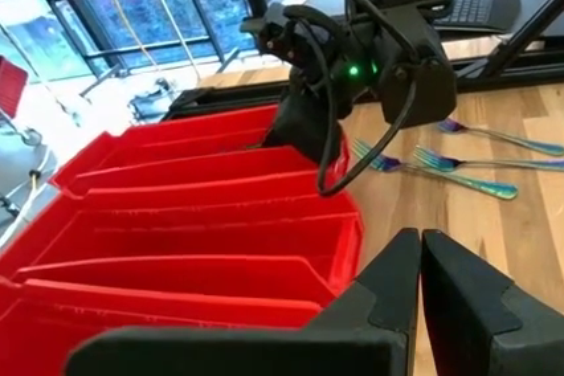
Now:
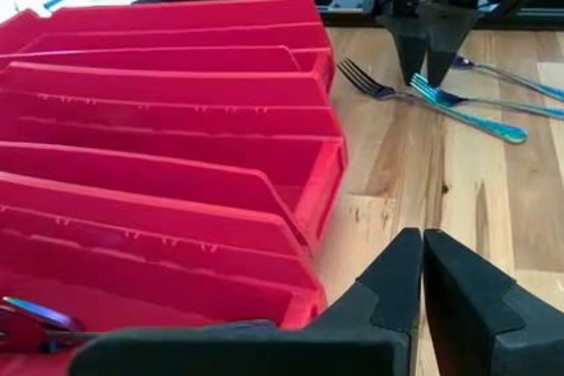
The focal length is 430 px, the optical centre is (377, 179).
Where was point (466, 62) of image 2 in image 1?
[460, 127]
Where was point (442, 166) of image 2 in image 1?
[447, 227]
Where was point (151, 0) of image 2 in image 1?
[187, 104]
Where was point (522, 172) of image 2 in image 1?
[515, 226]
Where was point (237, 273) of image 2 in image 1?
hidden
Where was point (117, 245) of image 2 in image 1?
hidden
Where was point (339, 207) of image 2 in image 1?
hidden
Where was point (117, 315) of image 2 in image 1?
out of view
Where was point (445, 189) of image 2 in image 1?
hidden
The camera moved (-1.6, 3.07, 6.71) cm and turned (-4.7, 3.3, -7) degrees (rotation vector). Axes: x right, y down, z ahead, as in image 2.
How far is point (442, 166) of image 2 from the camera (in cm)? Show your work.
Match in image 1: (447, 227)
Lens distortion: small
Corrected for the turn = (447, 227) rotated by (4.7, -3.3, 7) degrees = (417, 198)
Parallax in y = 198 − 166 = 32 px
Pixels from centre = 198 − 179 = 19 px
Depth = (focal length × move down − pixels from centre × move ahead) ÷ parallax = (430 × 3.07 − 19 × 6.71) ÷ 32 = (1320.1 − 127.49) ÷ 32 = 1192.61 ÷ 32 = 37.3 cm
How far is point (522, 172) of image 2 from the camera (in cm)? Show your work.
Match in image 1: (515, 226)
Lens distortion: small
Corrected for the turn = (515, 226) rotated by (4.7, -3.3, 7) degrees = (483, 205)
Parallax in x = 483 − 522 = -39 px
Pixels from centre = 483 − 377 = 106 px
Depth = (focal length × move right − pixels from centre × move ahead) ÷ parallax = (430 × (-1.6) − 106 × 6.71) ÷ (-39) = (-688 − 711.26) ÷ (-39) = -1399.26 ÷ (-39) = 35.9 cm
